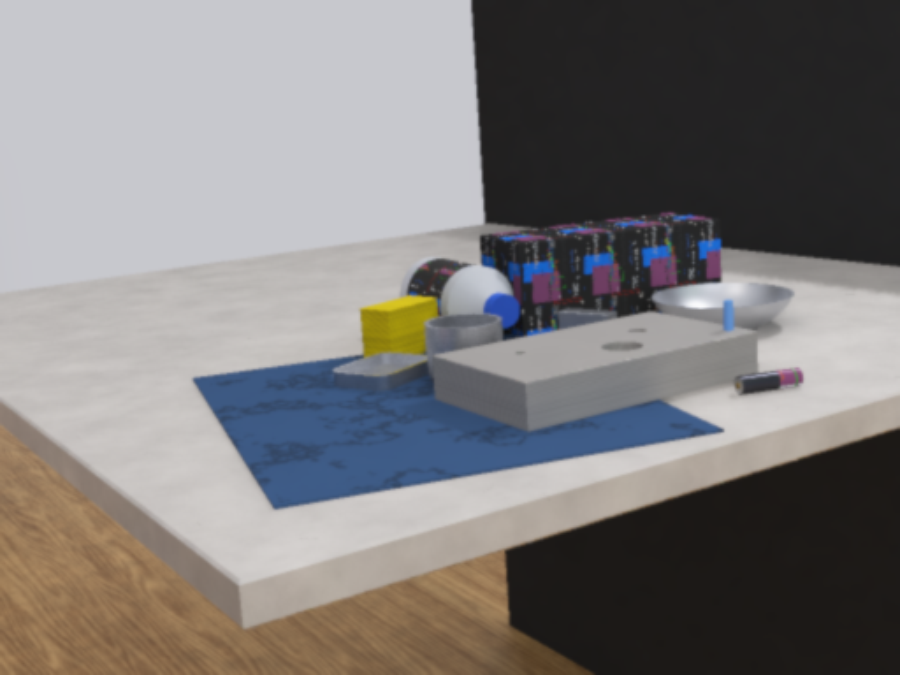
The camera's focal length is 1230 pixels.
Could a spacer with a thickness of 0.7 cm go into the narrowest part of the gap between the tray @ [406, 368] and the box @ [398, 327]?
Yes.

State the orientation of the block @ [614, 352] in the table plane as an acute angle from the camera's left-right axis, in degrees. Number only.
32

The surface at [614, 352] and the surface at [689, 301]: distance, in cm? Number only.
30.6

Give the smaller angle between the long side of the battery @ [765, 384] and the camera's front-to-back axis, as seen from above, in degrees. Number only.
75

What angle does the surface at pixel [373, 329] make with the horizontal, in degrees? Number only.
90

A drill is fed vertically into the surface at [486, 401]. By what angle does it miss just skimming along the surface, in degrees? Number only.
0

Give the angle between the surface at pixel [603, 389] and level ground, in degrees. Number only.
90

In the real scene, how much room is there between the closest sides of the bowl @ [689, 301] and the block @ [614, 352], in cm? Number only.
5.7

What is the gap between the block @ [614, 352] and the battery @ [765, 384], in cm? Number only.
1.9

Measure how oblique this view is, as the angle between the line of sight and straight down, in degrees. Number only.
78

